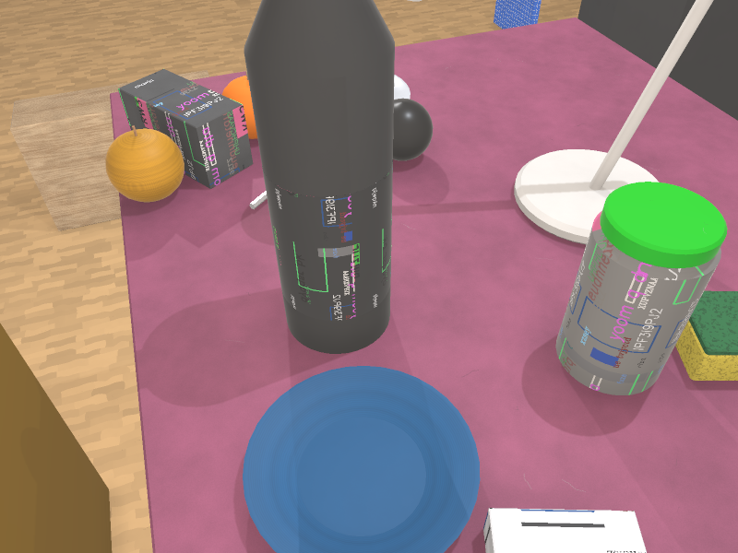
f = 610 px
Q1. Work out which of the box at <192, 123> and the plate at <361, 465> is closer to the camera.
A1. the plate

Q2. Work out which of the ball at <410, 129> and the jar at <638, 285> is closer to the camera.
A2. the jar

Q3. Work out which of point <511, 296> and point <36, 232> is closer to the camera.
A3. point <511, 296>

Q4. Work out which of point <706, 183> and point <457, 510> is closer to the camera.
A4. point <457, 510>

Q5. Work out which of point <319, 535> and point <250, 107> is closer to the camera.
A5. point <319, 535>

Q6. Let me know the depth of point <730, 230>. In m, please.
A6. about 0.588 meters

